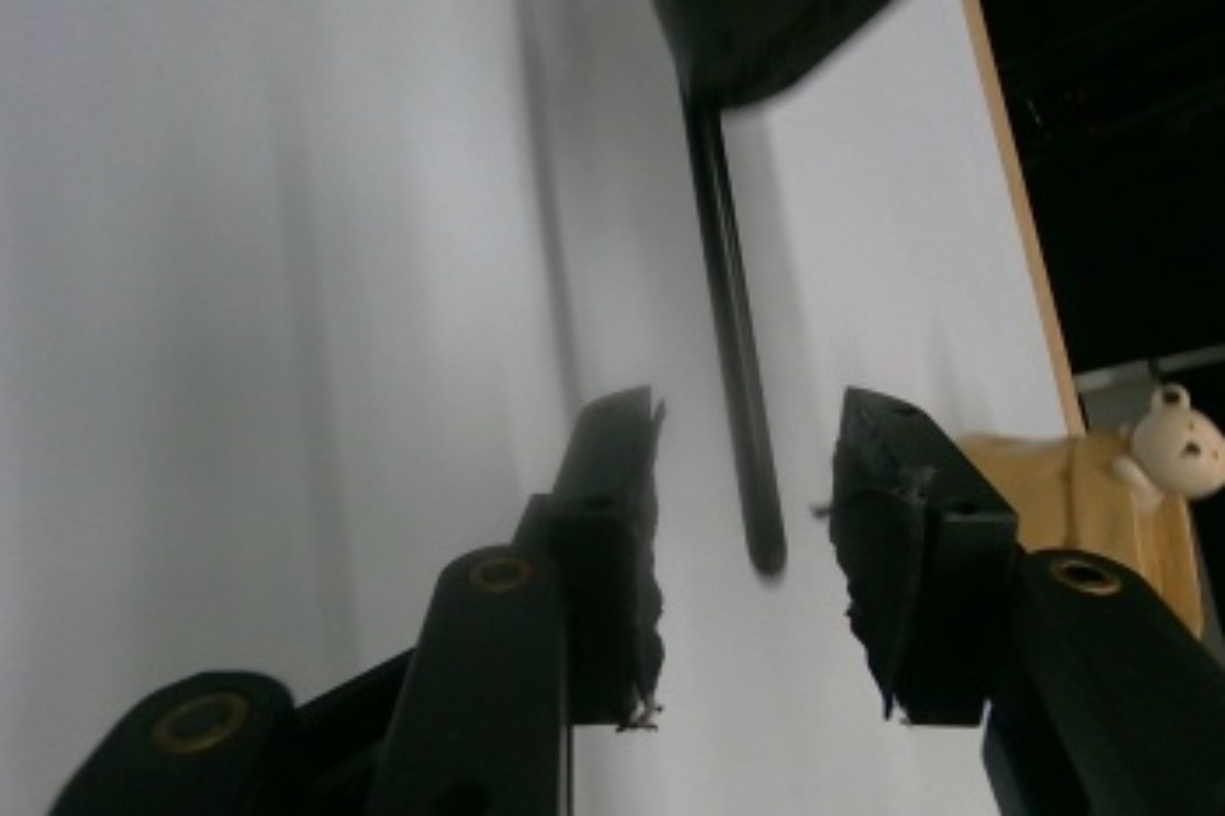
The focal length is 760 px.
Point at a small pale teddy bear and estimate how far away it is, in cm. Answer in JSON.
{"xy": [1184, 464], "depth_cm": 23.0}
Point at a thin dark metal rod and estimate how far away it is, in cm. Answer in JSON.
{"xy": [701, 113], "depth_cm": 12.2}
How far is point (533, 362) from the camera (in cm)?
18.7
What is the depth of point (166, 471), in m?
0.129
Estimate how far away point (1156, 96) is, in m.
1.429
